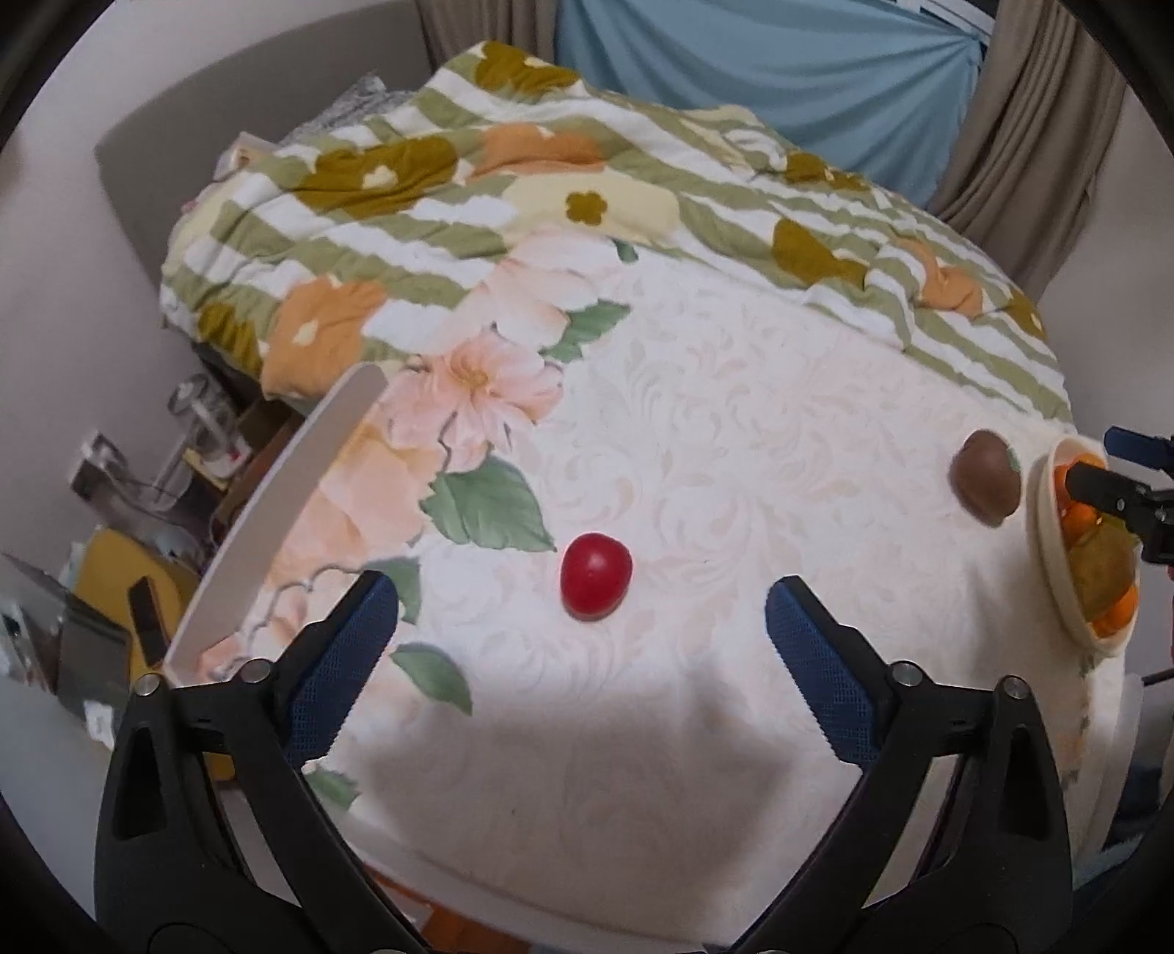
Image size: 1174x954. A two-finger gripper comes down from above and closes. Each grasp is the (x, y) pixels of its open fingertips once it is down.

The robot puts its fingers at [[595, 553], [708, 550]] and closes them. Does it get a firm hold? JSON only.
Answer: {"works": false, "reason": "finger_hits_object"}

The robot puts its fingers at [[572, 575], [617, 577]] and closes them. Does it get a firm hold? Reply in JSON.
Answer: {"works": false, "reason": "too_narrow"}

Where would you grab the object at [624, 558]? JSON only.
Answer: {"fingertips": [[538, 568], [652, 592]]}

